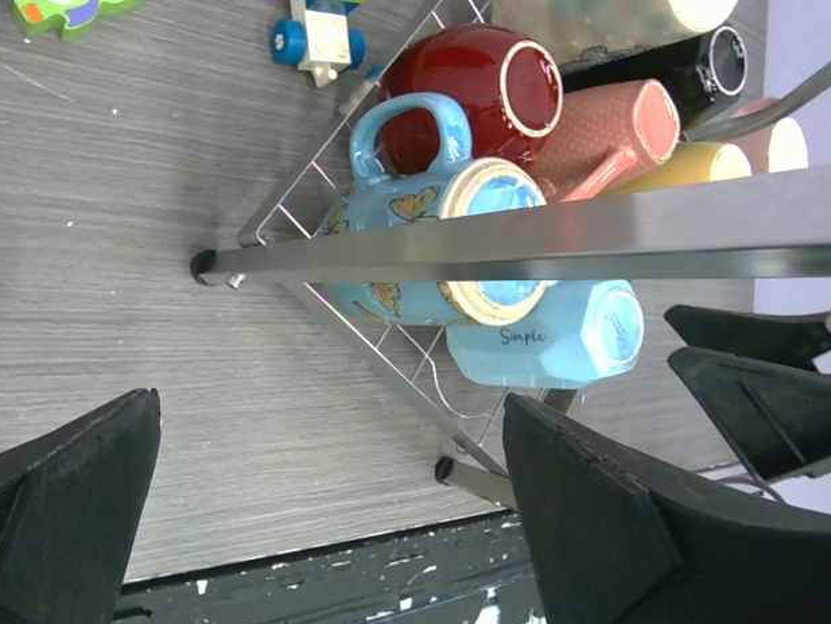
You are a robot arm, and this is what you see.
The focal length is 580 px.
Input: The tan mug at <614, 135> stays put; to reach it, must the dish rack at <651, 235> move farther from the camera or closer to it?
Output: Farther.
Input: Does moving the light blue mug at <571, 347> to where the dish rack at <651, 235> is mean moving it farther from the camera or closer to the camera?
Output: Closer.
Input: To place the dish rack at <651, 235> at the tan mug at <614, 135>, would a person move it down or up in the picture?
Output: Up.
Input: In the photo, compared with the light blue mug at <571, 347>, is the dish rack at <651, 235> down or up?
Output: Up.
Input: On which side of the dish rack at <651, 235> do the gripper's jaws appear in the photo, left or right?
Output: Left.
Input: Which direction, right or left, takes the gripper farther from the light blue mug at <571, 347>?
Output: Left.
Input: Would moving the gripper left take it away from the tan mug at <614, 135>?
Output: Yep.
